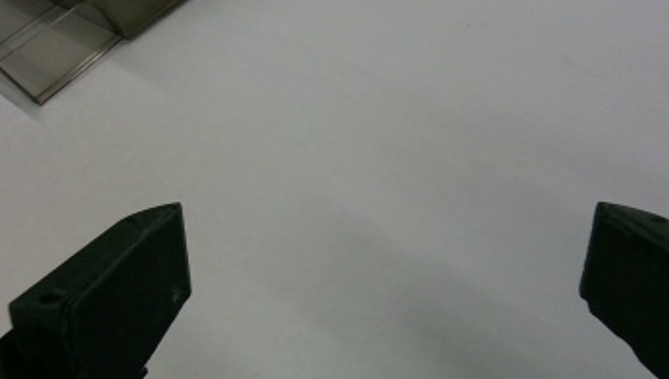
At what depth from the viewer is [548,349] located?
0.466 feet

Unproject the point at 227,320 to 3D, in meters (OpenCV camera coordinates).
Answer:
(-0.041, 0.050, 0.161)

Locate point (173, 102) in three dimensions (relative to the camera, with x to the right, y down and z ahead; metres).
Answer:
(-0.089, -0.048, 0.233)

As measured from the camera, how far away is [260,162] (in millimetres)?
202

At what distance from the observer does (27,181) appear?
0.699 feet

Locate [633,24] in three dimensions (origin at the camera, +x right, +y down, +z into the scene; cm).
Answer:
(16.8, -9.3, 22.8)

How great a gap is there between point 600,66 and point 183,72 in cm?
23.0

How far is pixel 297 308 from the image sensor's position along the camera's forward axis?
161mm

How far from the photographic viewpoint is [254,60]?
246 millimetres

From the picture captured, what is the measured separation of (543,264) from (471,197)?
0.039 metres

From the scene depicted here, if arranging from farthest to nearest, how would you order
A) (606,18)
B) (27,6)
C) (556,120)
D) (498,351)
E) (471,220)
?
1. (27,6)
2. (606,18)
3. (556,120)
4. (471,220)
5. (498,351)

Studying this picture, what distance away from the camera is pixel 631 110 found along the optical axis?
7.66 inches

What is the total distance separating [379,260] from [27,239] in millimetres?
160

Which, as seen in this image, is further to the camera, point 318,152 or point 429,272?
point 318,152

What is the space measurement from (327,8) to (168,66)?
0.105m

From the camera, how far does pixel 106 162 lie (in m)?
0.214

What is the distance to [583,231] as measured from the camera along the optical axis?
0.538ft

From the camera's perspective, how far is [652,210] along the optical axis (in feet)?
0.543

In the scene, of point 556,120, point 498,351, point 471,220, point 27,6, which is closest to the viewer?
point 498,351

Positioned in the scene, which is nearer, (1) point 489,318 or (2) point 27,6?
(1) point 489,318

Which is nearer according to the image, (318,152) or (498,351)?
(498,351)

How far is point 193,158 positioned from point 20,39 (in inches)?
7.17

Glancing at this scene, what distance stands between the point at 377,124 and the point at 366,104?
0.015 metres
